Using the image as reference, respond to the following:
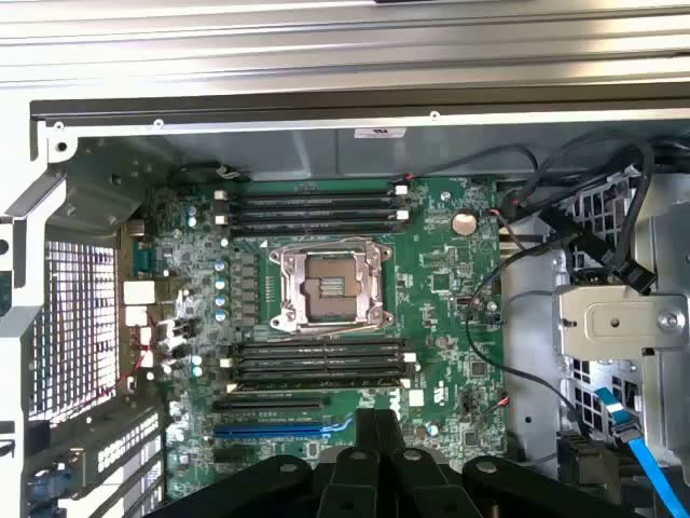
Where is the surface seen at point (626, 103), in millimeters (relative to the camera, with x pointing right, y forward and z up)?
(143, 212, 81)

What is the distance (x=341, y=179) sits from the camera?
14.08 inches

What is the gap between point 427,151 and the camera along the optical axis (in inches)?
11.22

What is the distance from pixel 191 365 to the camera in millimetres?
355

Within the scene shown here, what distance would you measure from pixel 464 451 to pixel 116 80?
447 millimetres

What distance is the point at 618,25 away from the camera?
38.6cm

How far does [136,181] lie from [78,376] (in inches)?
5.36

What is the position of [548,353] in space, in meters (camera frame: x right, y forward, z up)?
(0.177, 0.366, -0.078)

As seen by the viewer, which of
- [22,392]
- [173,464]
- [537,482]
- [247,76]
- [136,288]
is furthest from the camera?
[247,76]

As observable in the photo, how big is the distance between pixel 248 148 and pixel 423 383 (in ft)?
0.76

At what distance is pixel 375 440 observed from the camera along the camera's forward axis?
12.0 cm

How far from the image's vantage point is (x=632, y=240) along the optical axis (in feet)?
0.91

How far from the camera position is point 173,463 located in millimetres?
352

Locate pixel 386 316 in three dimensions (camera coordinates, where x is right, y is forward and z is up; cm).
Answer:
(3.5, 35.4, -4.4)

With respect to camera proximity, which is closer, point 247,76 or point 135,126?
point 135,126

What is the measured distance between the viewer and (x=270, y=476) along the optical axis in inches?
3.78

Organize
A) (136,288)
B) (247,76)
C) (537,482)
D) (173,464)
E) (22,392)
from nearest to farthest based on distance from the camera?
(537,482)
(22,392)
(136,288)
(173,464)
(247,76)

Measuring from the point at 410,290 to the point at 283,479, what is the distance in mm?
271

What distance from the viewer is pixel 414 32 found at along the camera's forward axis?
388mm

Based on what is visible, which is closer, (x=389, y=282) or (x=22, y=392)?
(x=22, y=392)

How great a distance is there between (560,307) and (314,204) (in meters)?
0.20

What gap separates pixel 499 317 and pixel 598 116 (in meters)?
0.18

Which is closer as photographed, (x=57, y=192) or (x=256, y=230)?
(x=57, y=192)
